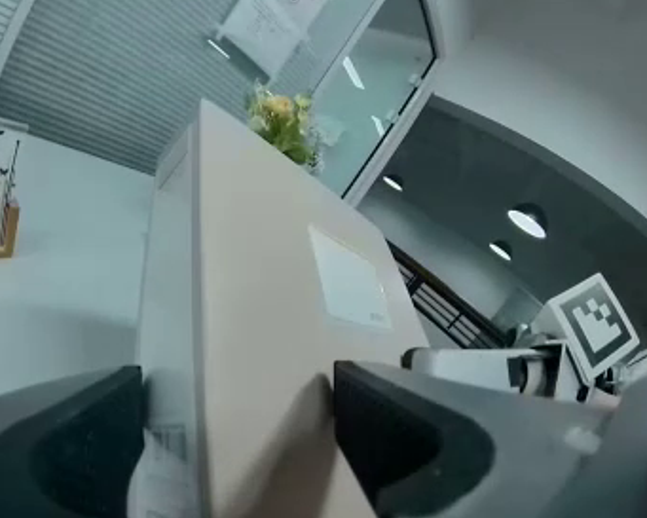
Of the spot at (101, 393) and the spot at (258, 55), the one farther from the camera is the spot at (258, 55).
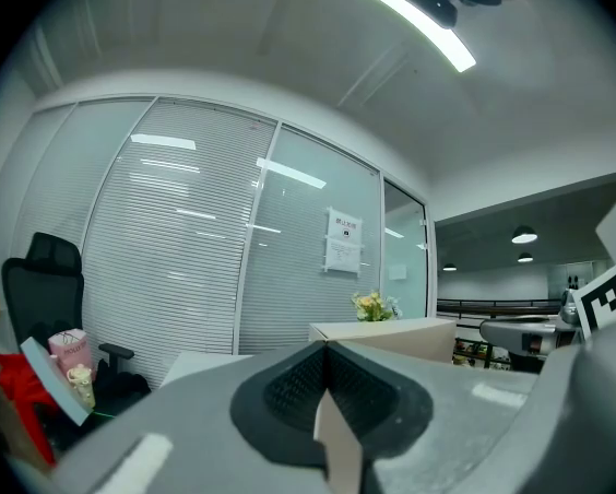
Of the spot at (339, 233) and the spot at (433, 227), the one farther from the camera is the spot at (433, 227).
